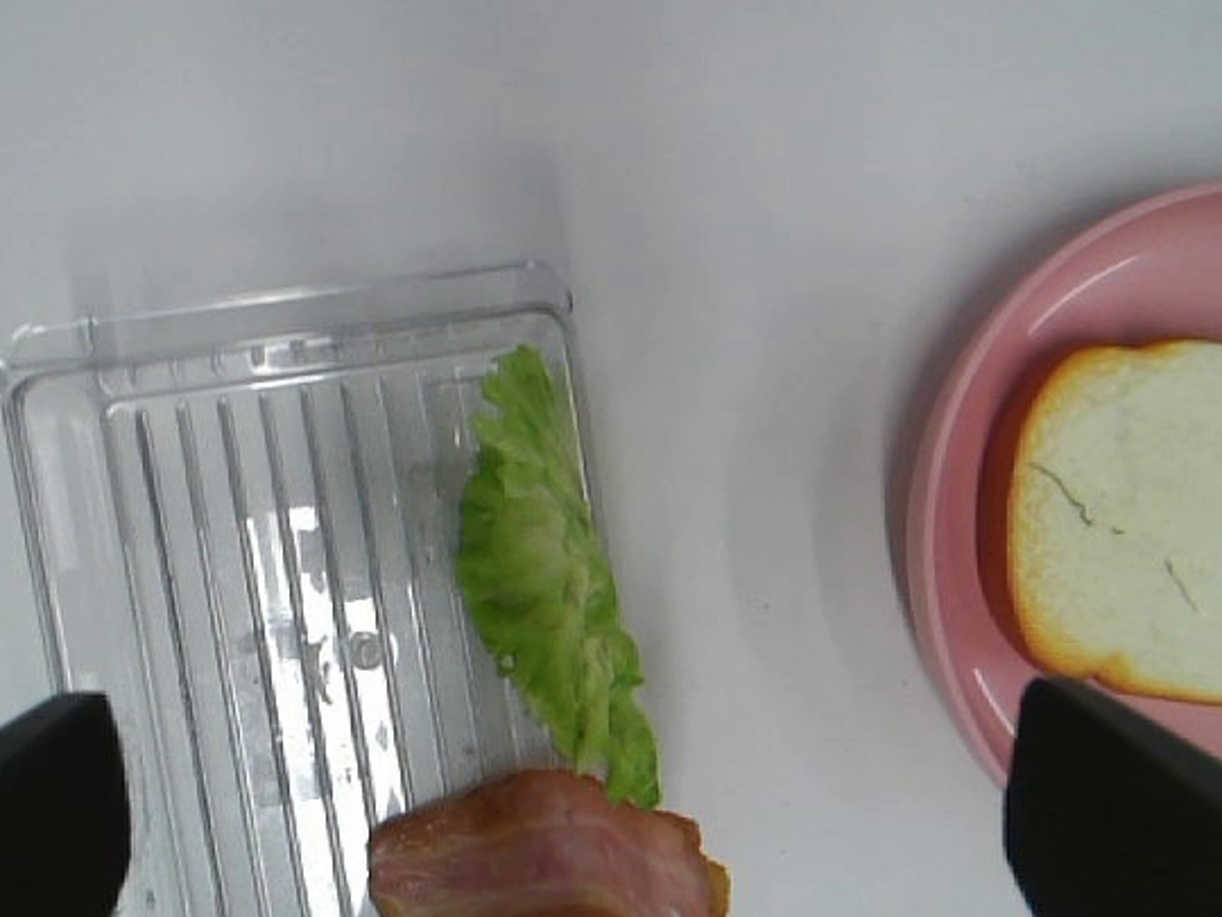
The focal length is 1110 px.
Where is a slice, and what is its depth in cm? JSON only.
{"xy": [1152, 474], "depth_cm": 30.7}
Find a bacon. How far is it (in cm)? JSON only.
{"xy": [523, 854], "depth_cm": 31.2}
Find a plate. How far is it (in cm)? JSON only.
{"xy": [1193, 261], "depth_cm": 32.6}
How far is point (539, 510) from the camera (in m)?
0.299
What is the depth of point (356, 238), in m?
0.313
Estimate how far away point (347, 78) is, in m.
0.312
